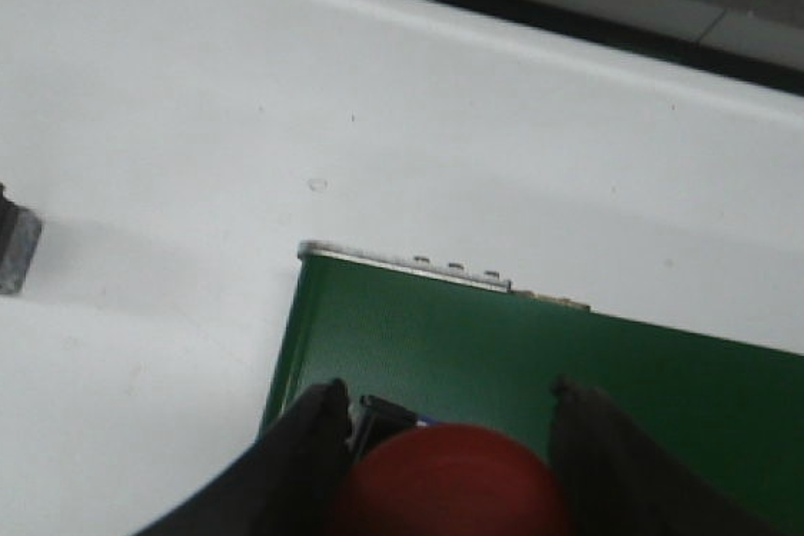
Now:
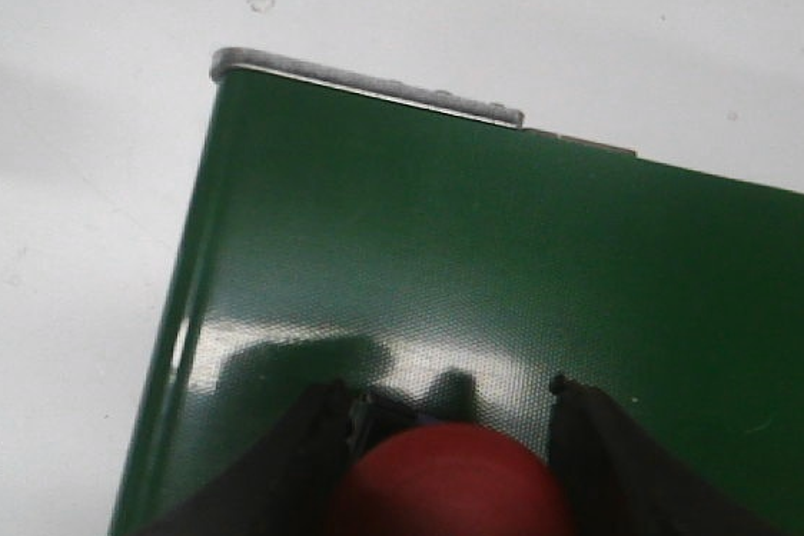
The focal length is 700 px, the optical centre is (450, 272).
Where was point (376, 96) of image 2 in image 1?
[411, 271]
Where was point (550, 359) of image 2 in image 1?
hidden
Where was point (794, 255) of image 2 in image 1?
[702, 380]
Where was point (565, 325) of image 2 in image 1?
[542, 430]
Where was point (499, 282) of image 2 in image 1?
[496, 399]
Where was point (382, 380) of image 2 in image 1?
hidden
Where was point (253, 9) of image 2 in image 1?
[311, 188]
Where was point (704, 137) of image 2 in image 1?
[647, 280]
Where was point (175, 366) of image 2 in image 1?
hidden
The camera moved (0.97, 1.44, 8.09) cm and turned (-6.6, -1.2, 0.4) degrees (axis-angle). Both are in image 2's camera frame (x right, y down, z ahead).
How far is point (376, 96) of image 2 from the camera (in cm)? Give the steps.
Match in image 1: (411, 271)
Lens distortion: small
With the camera's turn undone = (411, 271) rotated by (6.6, 1.2, -0.4) degrees = (425, 190)
Disparity in y = 190 - 96 = 94 px
Pixels from centre = 190 - 272 = -82 px
Depth = (focal length * move down - pixels from centre * move ahead) / disparity = (700 * 1.44 - (-82) * 8.09) / 94 = (1008 - (-663.38)) / 94 = 1671.38 / 94 = 17.8 cm
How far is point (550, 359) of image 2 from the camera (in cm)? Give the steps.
Match in image 1: hidden, so can't triangulate
Depth by eye: about 17.8 cm
